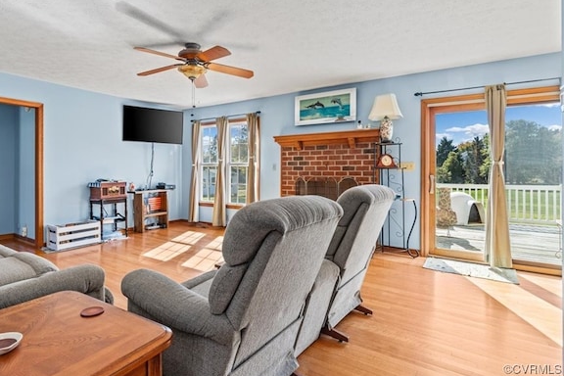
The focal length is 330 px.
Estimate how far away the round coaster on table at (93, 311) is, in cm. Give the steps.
Edge pixels: (80, 314), (104, 309)
Physical size ≈ 8.1 cm
Size in pixels = √((104 - 80)² + (314 - 309)²) = 25 px
Depth = focal length × physical size / size in pixels = 330 × 8.1 / 25 = 106.9 cm
